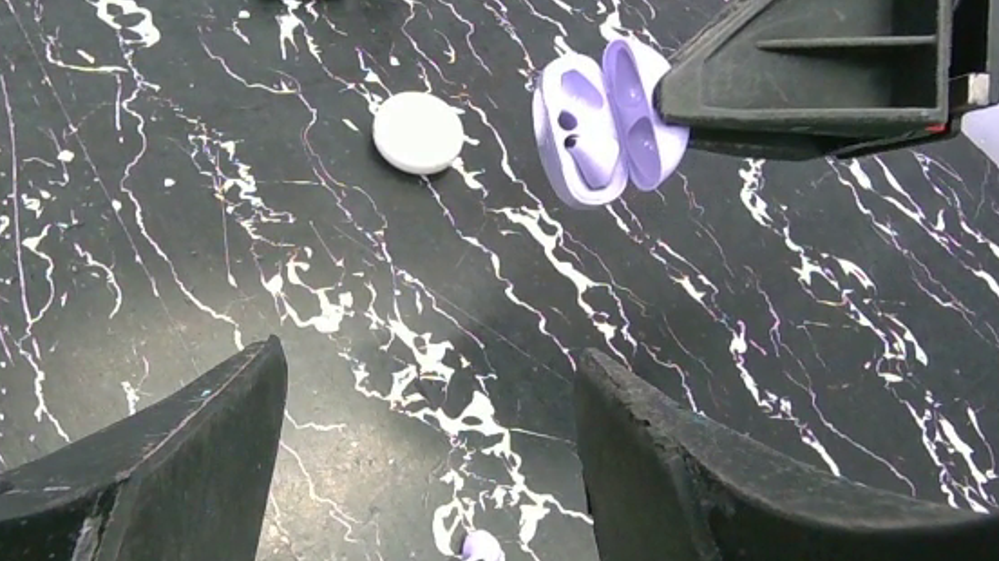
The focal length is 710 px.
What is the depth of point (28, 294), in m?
0.300
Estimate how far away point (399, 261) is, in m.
0.357
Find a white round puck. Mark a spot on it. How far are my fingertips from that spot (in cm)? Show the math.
Where the fingertips would meet: at (425, 362), depth ≈ 14.9 cm
White round puck: at (417, 123), depth ≈ 38.1 cm
Forward = object depth − fingertip depth = 38.1 − 14.9 = 23.2 cm
Right of the fingertips ≈ -0.7 cm
Down from the fingertips ≈ -9.8 cm
Total distance = √(forward² + right² + down²) = √(23.2² + (-0.7)² + (-9.8)²) = 25.2 cm
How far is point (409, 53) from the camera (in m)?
0.430
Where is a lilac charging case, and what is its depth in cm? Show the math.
Pixel: (601, 133)
Edge pixels: (589, 59), (626, 184)
Span in the image = √((626 − 589)² + (184 − 59)²) = 130 px
Real span ≈ 4.1 cm
Distance = focal length × real span / span in the image = 710 × 4.1 / 130 = 22.4 cm
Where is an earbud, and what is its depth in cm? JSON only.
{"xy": [480, 556], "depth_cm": 28.8}
